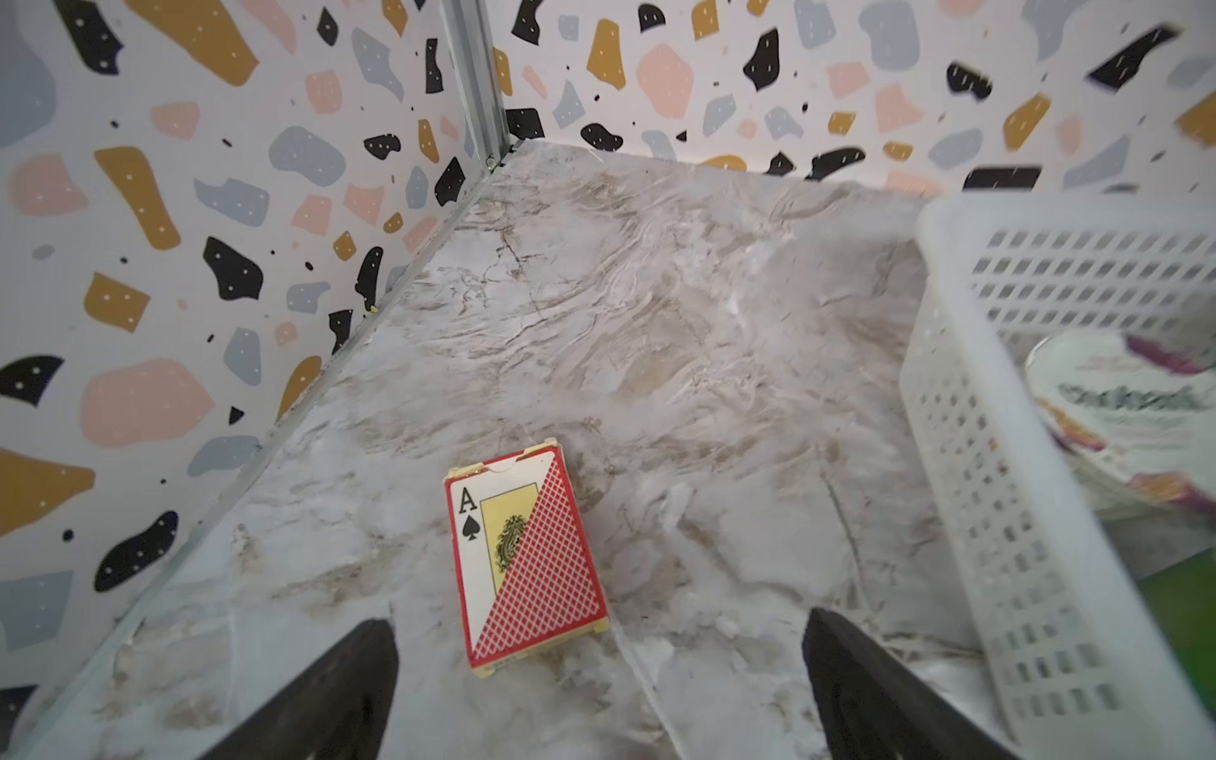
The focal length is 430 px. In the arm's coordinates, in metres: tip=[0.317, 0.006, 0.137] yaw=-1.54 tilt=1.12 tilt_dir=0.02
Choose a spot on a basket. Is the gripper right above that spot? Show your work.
Basket: at (1040, 265)
Spot straight below the gripper: (600, 691)
Error right in the picture ≈ 0.242 m
Error up in the picture ≈ 0.176 m
Picture right, in the arm's axes = (cos(yaw), sin(yaw)) = (cos(-1.54), sin(-1.54)) = (0.031, -1.000)
Picture up, in the arm's axes = (-sin(yaw), cos(yaw)) = (1.000, 0.031)
Move = error right × picture right + error up × picture up = 0.242 × (0.031, -1.000) + 0.176 × (1.000, 0.031) = (0.184, -0.237) m
Target = tip + move = (0.317, 0.006) + (0.184, -0.237) = (0.501, -0.231) m
Length of the move = √(0.184² + (-0.237)²) = 0.300 m
Lined up (within 0.02 m)? 0.300 ≥ 0.02, so no
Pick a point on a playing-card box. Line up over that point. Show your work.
Playing-card box: at (525, 568)
Spot straight below the gripper: (600, 691)
Error right in the picture ≈ -0.036 m
Error up in the picture ≈ 0.045 m
Picture right, in the arm's axes = (cos(yaw), sin(yaw)) = (cos(-1.54), sin(-1.54)) = (0.031, -1.000)
Picture up, in the arm's axes = (-sin(yaw), cos(yaw)) = (1.000, 0.031)
Move = error right × picture right + error up × picture up = -0.036 × (0.031, -1.000) + 0.045 × (1.000, 0.031) = (0.044, 0.037) m
Target = tip + move = (0.317, 0.006) + (0.044, 0.037) = (0.361, 0.043) m
Length of the move = √(0.044² + 0.037²) = 0.057 m
Already lined up (within 0.02 m)? 0.057 ≥ 0.02, so no
